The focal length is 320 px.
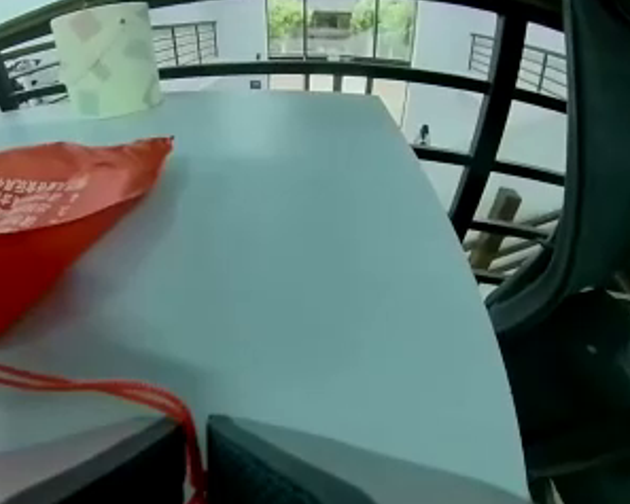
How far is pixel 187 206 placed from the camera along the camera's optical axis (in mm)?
235

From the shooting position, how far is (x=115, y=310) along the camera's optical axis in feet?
0.474

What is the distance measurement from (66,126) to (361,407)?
0.590m

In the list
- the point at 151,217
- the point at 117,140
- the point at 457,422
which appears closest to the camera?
the point at 457,422

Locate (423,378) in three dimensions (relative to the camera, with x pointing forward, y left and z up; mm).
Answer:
(149, -52, -57)

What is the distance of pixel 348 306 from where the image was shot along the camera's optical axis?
0.177 meters

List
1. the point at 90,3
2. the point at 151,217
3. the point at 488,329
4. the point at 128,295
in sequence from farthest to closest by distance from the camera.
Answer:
the point at 90,3
the point at 151,217
the point at 488,329
the point at 128,295

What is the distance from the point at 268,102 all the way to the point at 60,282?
45.5cm

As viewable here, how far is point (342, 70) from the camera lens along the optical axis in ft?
2.253

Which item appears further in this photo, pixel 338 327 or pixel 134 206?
pixel 134 206

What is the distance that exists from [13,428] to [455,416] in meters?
0.192

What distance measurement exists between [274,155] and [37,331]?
0.273 metres

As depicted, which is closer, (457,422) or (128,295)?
(457,422)

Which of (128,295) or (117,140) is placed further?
(117,140)

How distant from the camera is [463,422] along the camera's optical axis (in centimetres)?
13.4

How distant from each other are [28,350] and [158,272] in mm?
87

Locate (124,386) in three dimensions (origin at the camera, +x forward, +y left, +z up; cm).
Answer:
(11.4, 7.9, -6.0)

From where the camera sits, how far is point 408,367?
152 mm

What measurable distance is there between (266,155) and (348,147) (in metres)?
0.098

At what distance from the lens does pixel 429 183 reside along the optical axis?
0.315 metres

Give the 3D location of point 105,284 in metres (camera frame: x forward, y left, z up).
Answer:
(0.157, 0.121, -0.020)

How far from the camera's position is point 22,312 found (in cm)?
12.1

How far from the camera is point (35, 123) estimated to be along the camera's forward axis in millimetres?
435
